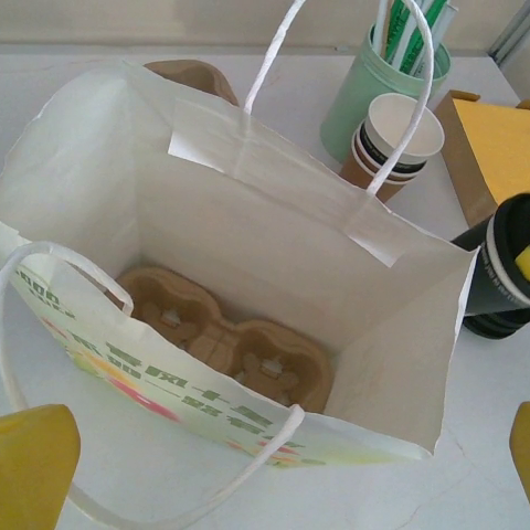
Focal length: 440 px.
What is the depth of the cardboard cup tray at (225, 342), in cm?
38.9
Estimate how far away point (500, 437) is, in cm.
47.2
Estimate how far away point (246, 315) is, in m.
0.417
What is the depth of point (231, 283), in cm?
37.7
